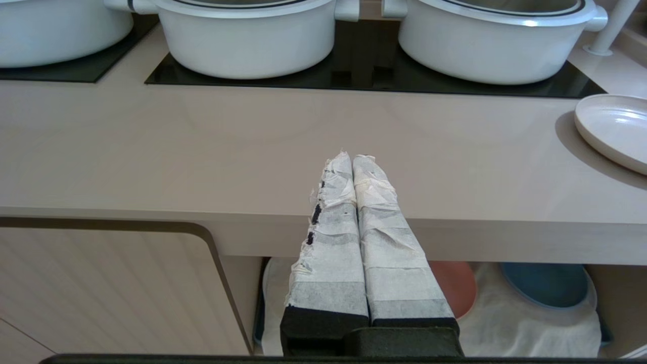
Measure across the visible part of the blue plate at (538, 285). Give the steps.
True size: about 17.9 cm
Edge pixels: (510, 284), (587, 287)
Size in the image = sqrt((587 - 510)^2 + (287 - 284)^2) = 77 px
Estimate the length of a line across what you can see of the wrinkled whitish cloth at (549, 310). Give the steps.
True size: about 27.3 cm
Edge pixels: (471, 309), (595, 311)
Size in the image = sqrt((595 - 471)^2 + (311 - 309)^2) = 124 px
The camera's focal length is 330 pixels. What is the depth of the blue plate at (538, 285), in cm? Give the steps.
Distance = focal length * true size / size in the image = 330 * 17.9 / 77 = 76.7 cm
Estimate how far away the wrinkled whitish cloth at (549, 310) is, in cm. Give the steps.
Distance = focal length * true size / size in the image = 330 * 27.3 / 124 = 72.7 cm
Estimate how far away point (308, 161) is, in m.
0.431
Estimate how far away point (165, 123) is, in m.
0.481
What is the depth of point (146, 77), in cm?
57.6
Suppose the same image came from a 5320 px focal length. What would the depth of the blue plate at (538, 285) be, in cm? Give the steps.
Distance = focal length * true size / size in the image = 5320 * 17.9 / 77 = 1236.7 cm
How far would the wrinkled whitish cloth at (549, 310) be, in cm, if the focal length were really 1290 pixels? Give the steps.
Distance = focal length * true size / size in the image = 1290 * 27.3 / 124 = 284.0 cm
